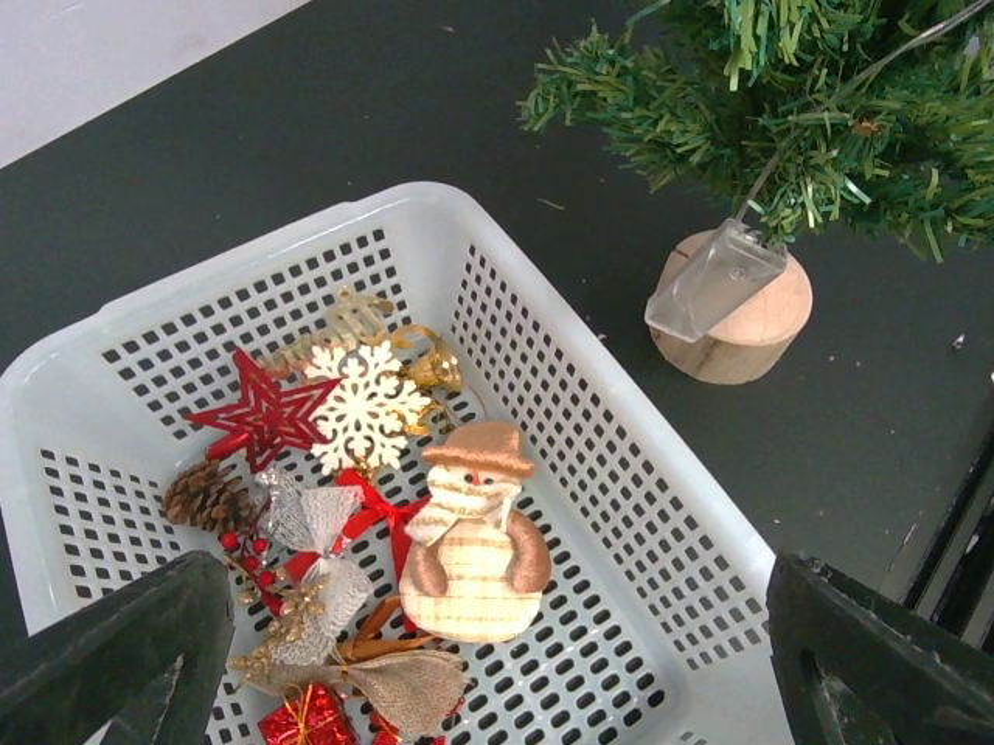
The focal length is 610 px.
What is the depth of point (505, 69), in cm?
57.6
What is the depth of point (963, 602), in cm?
34.6
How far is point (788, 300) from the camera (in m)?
0.383
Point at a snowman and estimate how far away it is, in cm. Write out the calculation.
Location: (477, 570)
Edges: (466, 641), (495, 423)
Apparent span = √((495 - 466)² + (641 - 423)²) = 220 px
Physical span ≈ 12.5 cm
Distance = focal length × physical span / apparent span = 610 × 12.5 / 220 = 34.7 cm
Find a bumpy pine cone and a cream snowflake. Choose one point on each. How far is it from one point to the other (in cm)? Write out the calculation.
Bumpy pine cone: at (208, 500), depth ≈ 33.0 cm
Cream snowflake: at (367, 410), depth ≈ 37.2 cm
Offset across the image ≈ 9.1 cm
Depth offset = 37.2 - 33.0 = 4.2 cm
Straight-line distance = √(offset across the image² + depth offset²) = √(9.1² + 4.2²) = 10.0 cm
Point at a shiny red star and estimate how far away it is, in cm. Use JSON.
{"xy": [267, 422], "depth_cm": 35.8}
